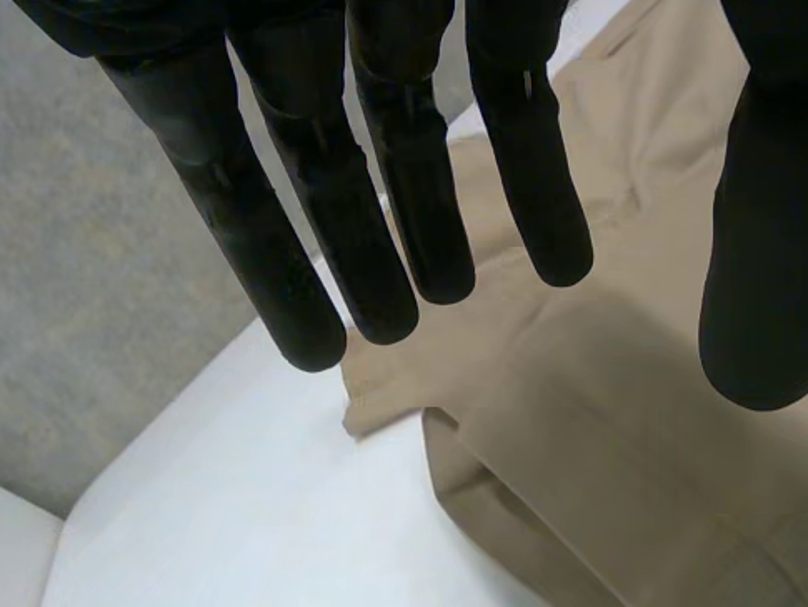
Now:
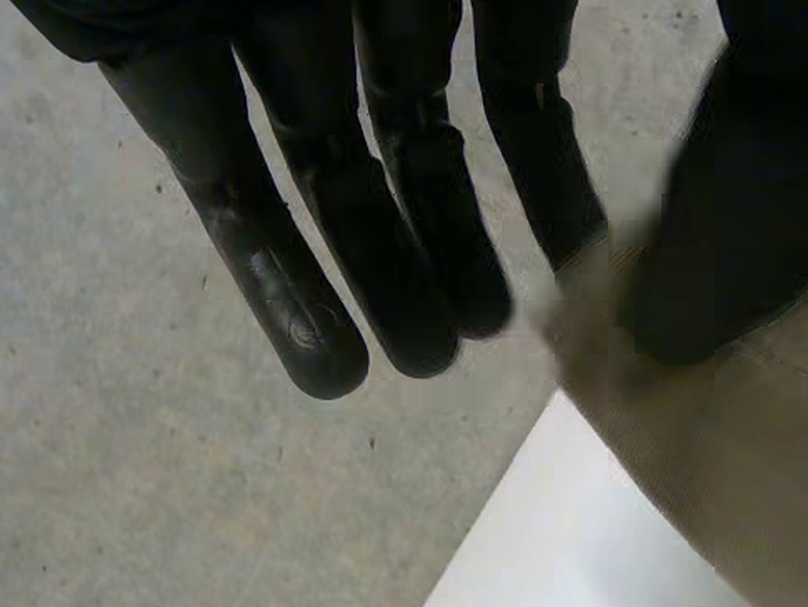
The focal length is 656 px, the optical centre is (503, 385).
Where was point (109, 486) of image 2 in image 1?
[6, 180]
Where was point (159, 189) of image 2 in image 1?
out of view
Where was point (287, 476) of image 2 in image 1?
[155, 211]
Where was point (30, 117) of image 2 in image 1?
out of view
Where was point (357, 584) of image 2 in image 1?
[196, 304]
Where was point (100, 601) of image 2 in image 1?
out of view
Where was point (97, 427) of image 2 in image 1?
[1, 131]
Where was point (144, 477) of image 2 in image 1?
[37, 182]
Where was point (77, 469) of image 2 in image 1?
out of view
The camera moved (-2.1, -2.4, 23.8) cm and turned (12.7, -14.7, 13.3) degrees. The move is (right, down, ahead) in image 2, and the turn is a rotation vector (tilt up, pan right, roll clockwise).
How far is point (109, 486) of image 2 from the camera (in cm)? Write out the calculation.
In image 1: (6, 180)
Lens distortion: small
Corrected for the turn = (6, 180) rotated by (-12.7, 14.7, -13.3) degrees = (227, 430)
Disparity in x = 227 - 109 = 118 px
Pixels from centre = 227 - 503 = -276 px
Depth = (focal length × move right - pixels from centre × move ahead) / disparity = (656 × (-2.1) - (-276) × 23.8) / 118 = (-1377.6 - (-6568.8)) / 118 = 5191.2 / 118 = 44.0 cm
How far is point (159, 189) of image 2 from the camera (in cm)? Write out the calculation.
In image 1: out of view, so can't triangulate
Depth by eye ≈ 44.8 cm
